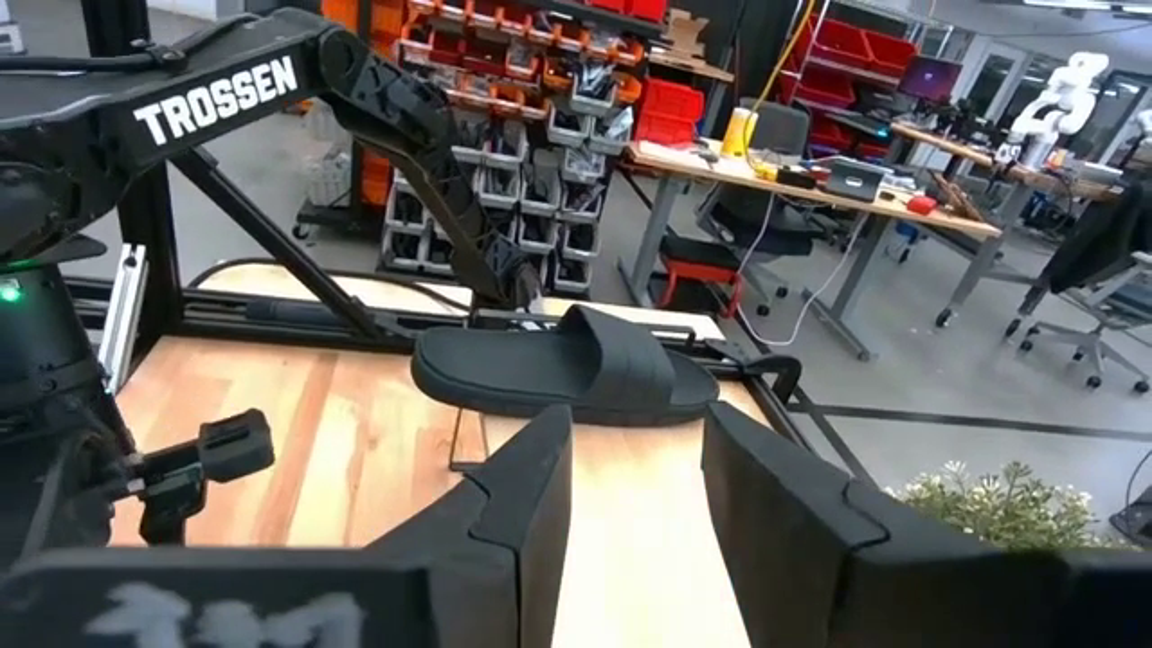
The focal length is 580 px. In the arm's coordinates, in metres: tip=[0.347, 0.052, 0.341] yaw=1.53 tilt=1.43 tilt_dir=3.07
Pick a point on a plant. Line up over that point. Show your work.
Plant: pixel (1021, 513)
Spot straight below the gripper: below the picture
Offset right in the picture ≈ 0.307 m
Offset up in the picture ≈ 0.179 m
Picture right, in the arm's axes = (cos(yaw), sin(yaw)) = (cos(1.53), sin(1.53)) = (0.041, 0.999)
Picture up, in the arm's axes = (-sin(yaw), cos(yaw)) = (-0.999, 0.041)
Move = offset right × picture right + offset up × picture up = 0.307 × (0.041, 0.999) + 0.179 × (-0.999, 0.041) = (-0.166, 0.314) m
New position = tip + move = (0.347, 0.052) + (-0.166, 0.314) = (0.181, 0.366) m
Distance to move = √((-0.166)² + 0.314²) = 0.355 m
Lined up already (within 0.02 m)? 0.355 ≥ 0.02, so no
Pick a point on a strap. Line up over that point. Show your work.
Strap: pixel (634, 380)
Spot straight below the gripper: below the picture
Offset right in the picture ≈ 0.063 m
Offset up in the picture ≈ 0.268 m
Picture right, in the arm's axes = (cos(yaw), sin(yaw)) = (cos(1.53), sin(1.53)) = (0.041, 0.999)
Picture up, in the arm's axes = (-sin(yaw), cos(yaw)) = (-0.999, 0.041)
Move = offset right × picture right + offset up × picture up = 0.063 × (0.041, 0.999) + 0.268 × (-0.999, 0.041) = (-0.265, 0.074) m
New position = tip + move = (0.347, 0.052) + (-0.265, 0.074) = (0.082, 0.126) m
Distance to move = √((-0.265)² + 0.074²) = 0.275 m
Lined up already (within 0.02 m)? 0.275 ≥ 0.02, so no
